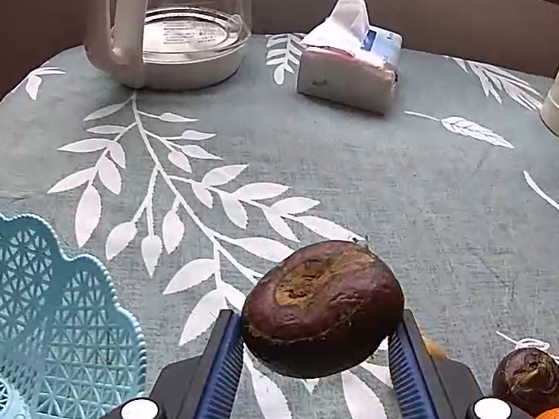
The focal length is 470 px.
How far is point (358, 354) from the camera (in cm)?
10.5
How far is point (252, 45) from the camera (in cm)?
53.3
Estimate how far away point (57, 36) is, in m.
0.62
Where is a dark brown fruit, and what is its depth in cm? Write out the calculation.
Location: (321, 307)
Endpoints: (259, 359), (385, 264)
Apparent size = sqrt((385 - 259)^2 + (359 - 264)^2) = 158 px
Physical size: about 3.8 cm
Depth = focal length * physical size / apparent size = 470 * 3.8 / 158 = 11.3 cm
